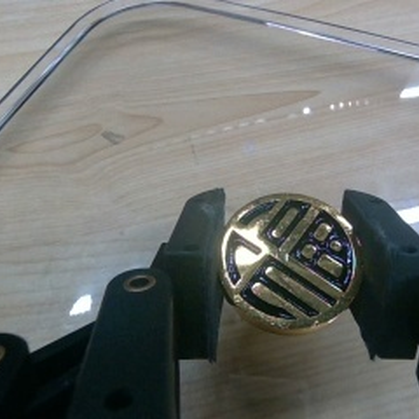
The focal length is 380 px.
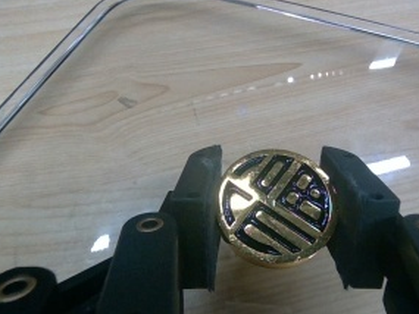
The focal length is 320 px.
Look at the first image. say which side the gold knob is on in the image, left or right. right
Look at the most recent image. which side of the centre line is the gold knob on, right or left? right
